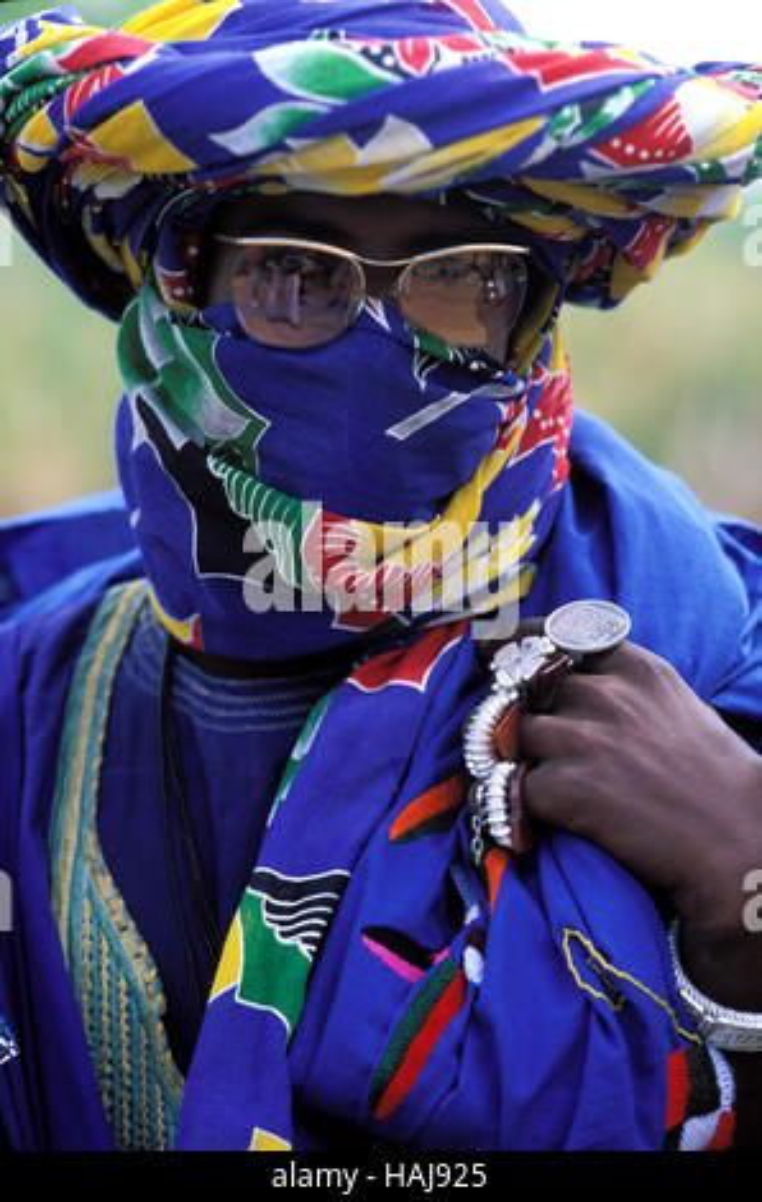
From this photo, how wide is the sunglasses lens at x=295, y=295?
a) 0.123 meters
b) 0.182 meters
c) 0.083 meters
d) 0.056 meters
d

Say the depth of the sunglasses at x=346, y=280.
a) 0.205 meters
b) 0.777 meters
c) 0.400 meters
b

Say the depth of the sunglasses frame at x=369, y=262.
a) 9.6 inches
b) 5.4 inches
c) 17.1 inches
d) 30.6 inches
d

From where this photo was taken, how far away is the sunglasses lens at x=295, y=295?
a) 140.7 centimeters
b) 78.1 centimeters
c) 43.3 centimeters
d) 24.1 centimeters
b

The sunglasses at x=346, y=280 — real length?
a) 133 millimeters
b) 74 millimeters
a

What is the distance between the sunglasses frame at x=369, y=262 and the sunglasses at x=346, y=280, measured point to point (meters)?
0.013 meters.

